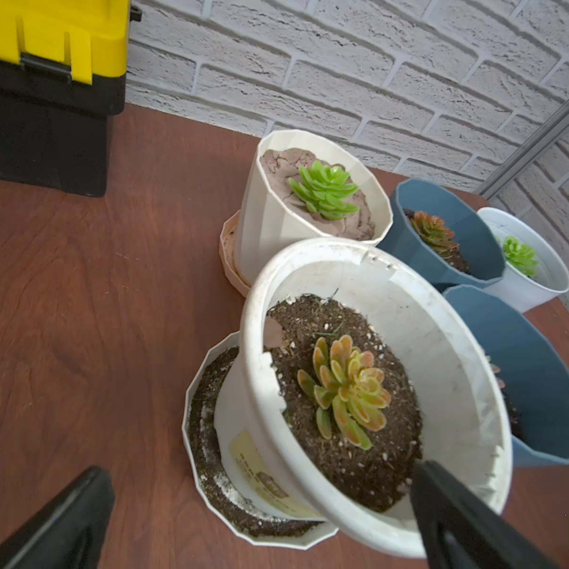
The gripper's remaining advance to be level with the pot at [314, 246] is 5 inches.
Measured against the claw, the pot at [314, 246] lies right.
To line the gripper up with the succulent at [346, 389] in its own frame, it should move 2 inches right and 2 inches down.
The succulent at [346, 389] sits 4 inches from the gripper's fingertips.
